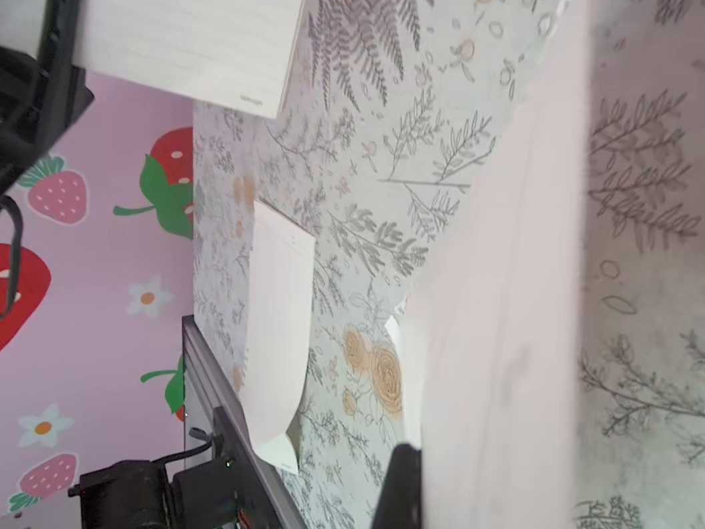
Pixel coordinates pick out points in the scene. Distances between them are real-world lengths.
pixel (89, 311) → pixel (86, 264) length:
2.6 inches.
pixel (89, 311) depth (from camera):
28.7 inches.
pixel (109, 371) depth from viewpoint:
30.4 inches.
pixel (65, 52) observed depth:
8.2 inches.
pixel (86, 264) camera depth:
27.9 inches.
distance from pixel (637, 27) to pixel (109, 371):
32.3 inches.
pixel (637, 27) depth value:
4.9 inches.
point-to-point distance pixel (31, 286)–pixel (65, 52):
22.6 inches.
